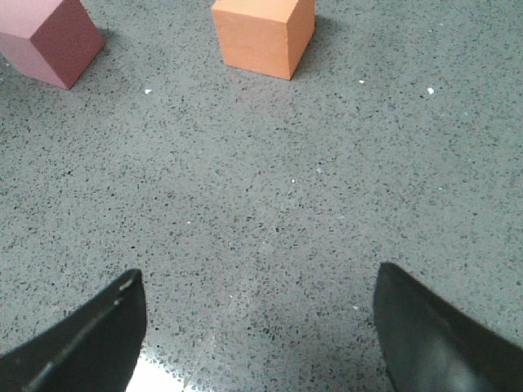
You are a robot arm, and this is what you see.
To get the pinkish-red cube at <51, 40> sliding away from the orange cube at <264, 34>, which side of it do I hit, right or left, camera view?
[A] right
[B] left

A

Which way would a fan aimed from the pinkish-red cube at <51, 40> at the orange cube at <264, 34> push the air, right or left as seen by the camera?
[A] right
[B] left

A

